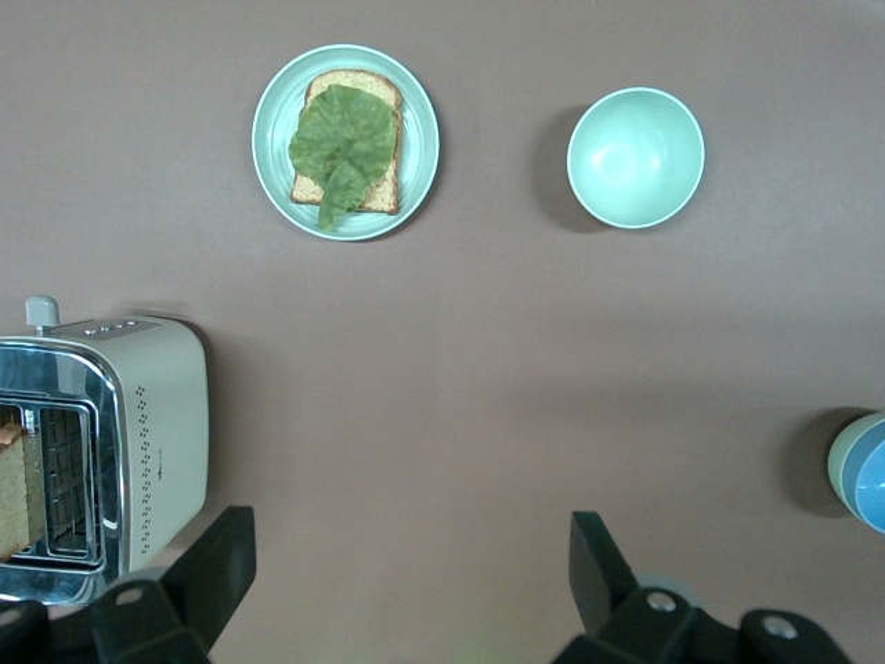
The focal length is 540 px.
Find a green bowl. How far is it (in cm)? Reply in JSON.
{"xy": [638, 141], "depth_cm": 56.3}
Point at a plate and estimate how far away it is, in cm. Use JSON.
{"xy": [281, 104], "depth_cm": 56.7}
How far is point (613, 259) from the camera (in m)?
0.598
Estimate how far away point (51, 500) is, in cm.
48.8
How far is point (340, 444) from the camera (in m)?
0.642
